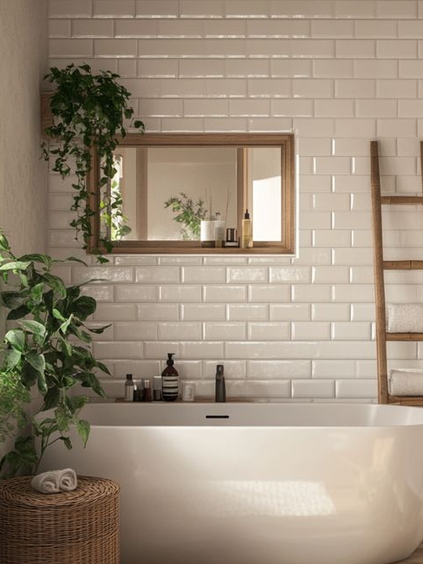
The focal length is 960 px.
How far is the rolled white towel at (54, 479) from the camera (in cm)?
407.8
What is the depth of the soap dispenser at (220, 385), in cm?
532.0
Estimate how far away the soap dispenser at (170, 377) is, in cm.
533.6
